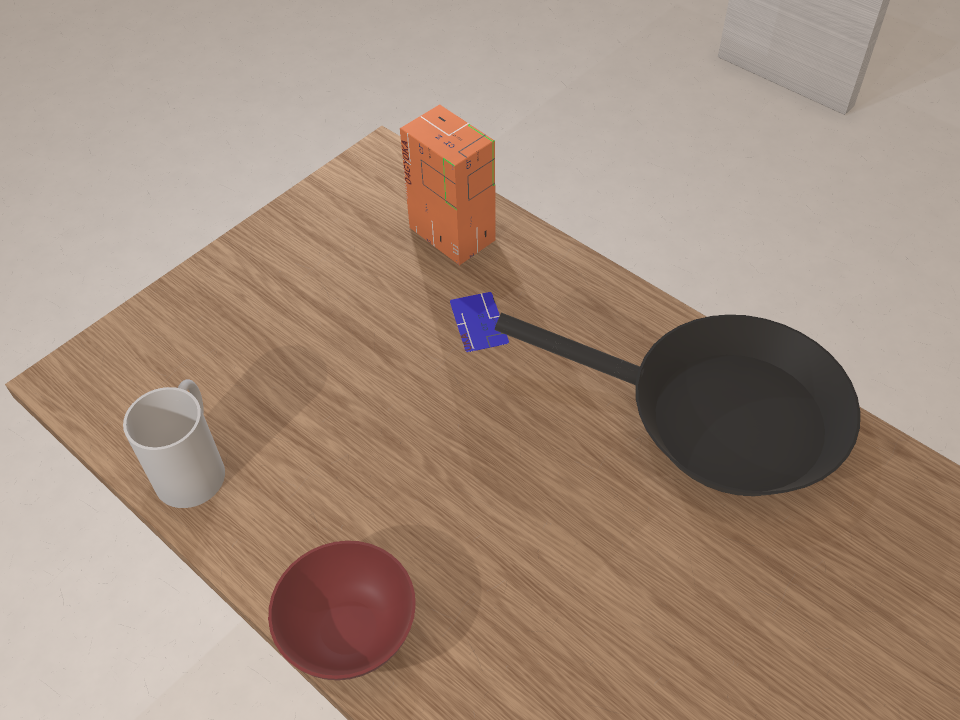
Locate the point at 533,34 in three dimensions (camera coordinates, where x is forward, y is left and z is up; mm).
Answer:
(2896, -155, 941)

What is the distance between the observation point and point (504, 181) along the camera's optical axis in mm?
2508

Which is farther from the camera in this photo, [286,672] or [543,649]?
[286,672]

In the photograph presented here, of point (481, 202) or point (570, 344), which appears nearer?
point (570, 344)

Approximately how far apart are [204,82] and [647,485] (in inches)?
84.74

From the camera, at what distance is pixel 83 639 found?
178.0 centimetres

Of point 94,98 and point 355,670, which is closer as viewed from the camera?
point 355,670

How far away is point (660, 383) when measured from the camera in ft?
3.757

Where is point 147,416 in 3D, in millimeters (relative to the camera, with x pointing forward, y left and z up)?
(1037, 344, -58)

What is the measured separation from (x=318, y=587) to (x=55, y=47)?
2.461 m

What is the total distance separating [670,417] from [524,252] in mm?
307

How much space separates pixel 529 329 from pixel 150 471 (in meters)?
0.429

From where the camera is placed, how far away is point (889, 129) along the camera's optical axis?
260.6 cm

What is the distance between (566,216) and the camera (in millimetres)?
2426

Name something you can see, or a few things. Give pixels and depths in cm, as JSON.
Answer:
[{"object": "mug", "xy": [180, 462], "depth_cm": 100.3}, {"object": "card", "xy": [478, 321], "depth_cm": 121.9}]

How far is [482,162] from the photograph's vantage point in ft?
3.883

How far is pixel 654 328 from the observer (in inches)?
47.56

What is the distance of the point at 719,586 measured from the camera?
99.9 cm
